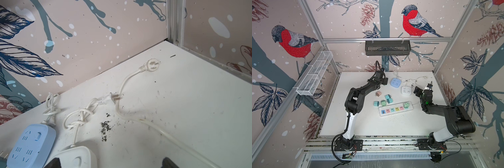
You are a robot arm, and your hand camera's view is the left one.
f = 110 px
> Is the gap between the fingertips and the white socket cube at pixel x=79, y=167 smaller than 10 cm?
No.
